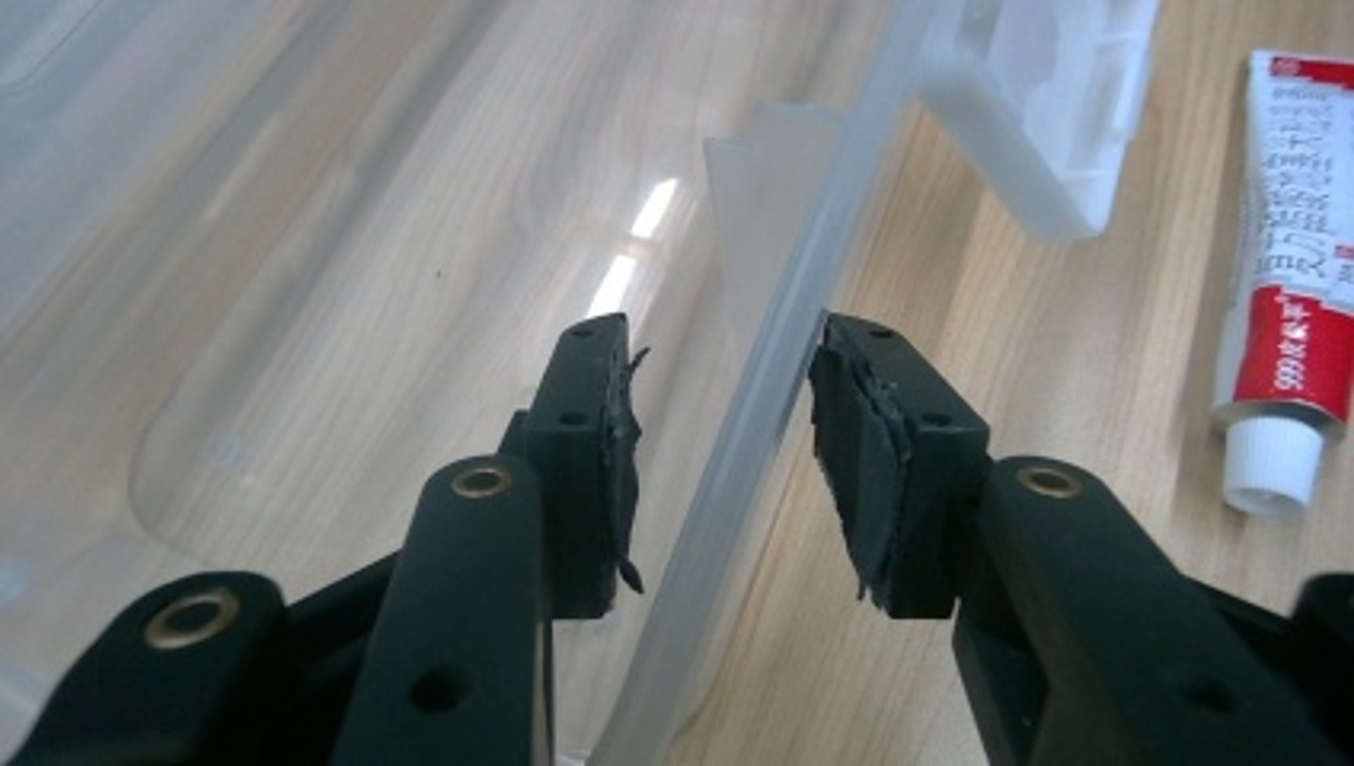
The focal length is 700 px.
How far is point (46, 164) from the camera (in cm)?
24.4
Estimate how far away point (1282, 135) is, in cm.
16.9
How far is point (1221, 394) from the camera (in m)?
0.148
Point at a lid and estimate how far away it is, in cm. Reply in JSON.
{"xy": [1272, 442], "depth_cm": 13.6}
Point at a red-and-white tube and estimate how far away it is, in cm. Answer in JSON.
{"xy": [1285, 359], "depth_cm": 14.0}
